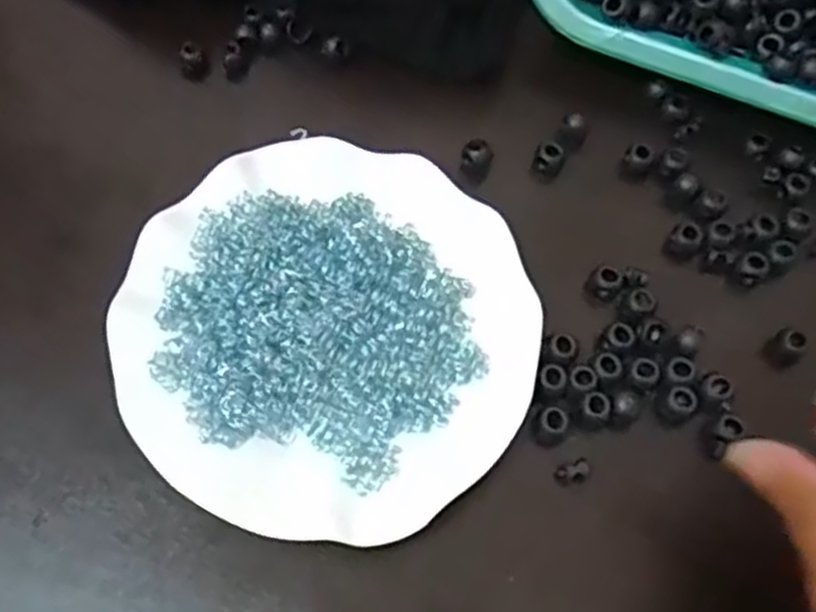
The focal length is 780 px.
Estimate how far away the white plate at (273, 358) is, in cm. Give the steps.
Endpoints: (106, 334), (543, 334)
Physical size ≈ 20.0 cm
Size in the image = 543 - 106 = 437 px
Depth = focal length * physical size / size in the image = 780 * 20.0 / 437 = 35.7 cm
